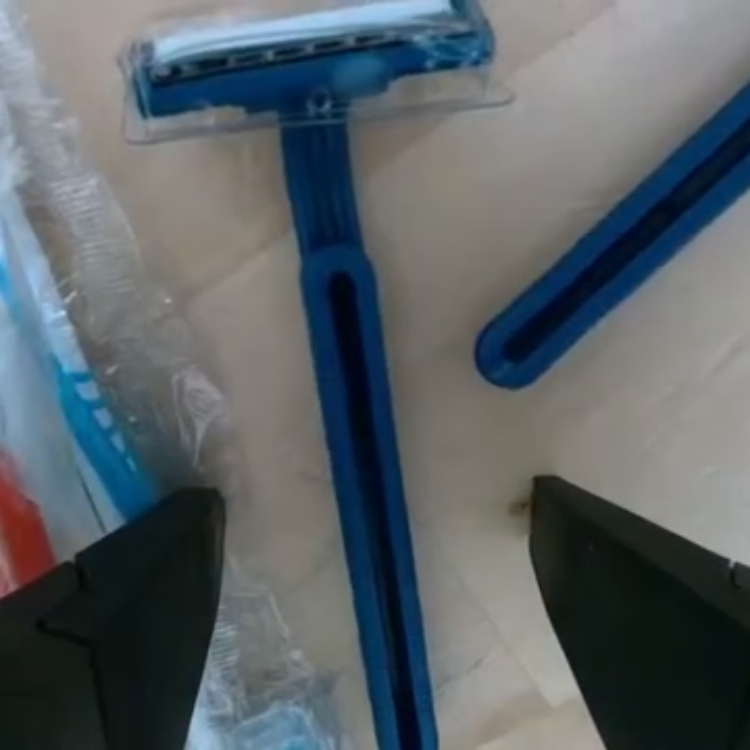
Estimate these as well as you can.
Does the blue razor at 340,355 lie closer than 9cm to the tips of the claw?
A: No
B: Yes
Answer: B: Yes
